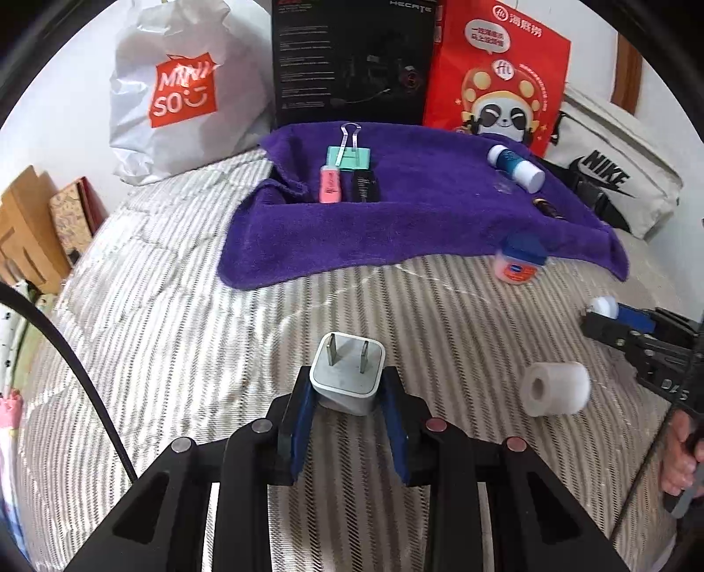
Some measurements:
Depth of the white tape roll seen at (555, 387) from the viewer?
97 millimeters

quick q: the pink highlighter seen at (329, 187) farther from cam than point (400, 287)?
yes

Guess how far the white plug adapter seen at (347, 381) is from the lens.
101 millimeters

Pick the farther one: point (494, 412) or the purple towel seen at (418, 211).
the purple towel seen at (418, 211)

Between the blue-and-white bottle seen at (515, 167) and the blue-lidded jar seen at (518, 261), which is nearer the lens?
the blue-lidded jar

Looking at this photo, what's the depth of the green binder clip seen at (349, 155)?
245 millimeters

